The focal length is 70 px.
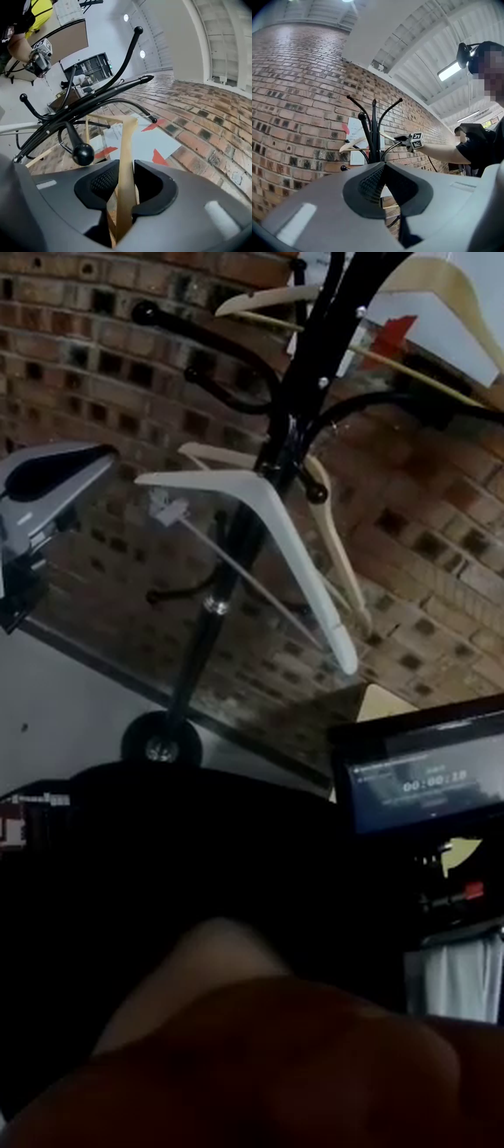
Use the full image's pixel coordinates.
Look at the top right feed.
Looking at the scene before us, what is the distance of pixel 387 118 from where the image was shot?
0.731 meters

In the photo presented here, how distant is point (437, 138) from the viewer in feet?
4.590

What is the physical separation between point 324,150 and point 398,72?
1686 mm

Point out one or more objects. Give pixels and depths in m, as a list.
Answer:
- rack (373, 132): 0.350 m

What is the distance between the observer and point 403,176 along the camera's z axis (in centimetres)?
6.8

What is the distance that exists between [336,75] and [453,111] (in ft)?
12.989

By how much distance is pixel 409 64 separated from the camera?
1.102 m

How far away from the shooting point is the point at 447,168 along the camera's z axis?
1261 millimetres

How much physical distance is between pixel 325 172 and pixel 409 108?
1.233 m

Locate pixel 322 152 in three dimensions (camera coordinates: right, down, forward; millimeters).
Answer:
(-310, 147, 350)

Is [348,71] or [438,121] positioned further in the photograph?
[438,121]

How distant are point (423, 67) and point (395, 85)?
0.795m

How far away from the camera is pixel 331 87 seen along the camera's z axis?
0.515m

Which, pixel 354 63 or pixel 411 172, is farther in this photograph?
pixel 354 63

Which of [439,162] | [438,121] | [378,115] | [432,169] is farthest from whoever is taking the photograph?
[438,121]

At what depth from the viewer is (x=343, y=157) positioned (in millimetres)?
401

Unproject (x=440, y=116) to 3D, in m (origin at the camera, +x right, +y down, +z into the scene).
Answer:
(2.852, -0.466, 2.704)

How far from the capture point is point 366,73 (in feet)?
2.764
